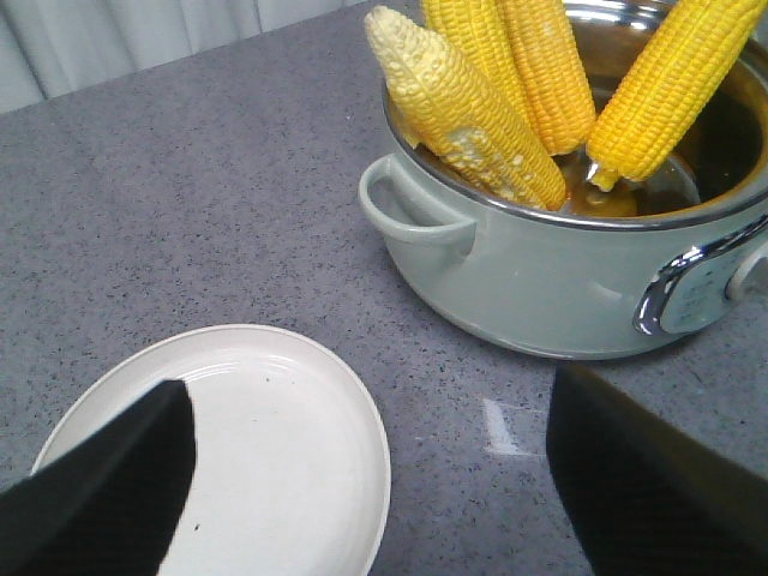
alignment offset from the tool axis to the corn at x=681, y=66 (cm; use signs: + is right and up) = [19, 5]
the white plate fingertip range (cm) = 24
